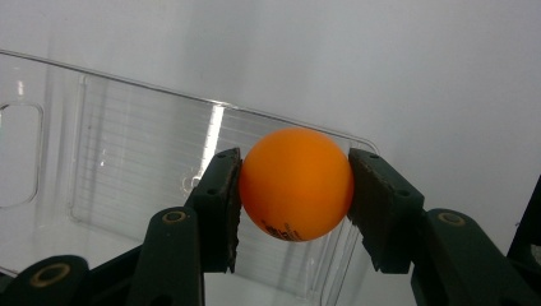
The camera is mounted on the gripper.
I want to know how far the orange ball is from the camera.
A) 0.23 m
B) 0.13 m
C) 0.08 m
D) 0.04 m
C)
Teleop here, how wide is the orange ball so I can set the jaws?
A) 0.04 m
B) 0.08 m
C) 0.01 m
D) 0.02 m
A)
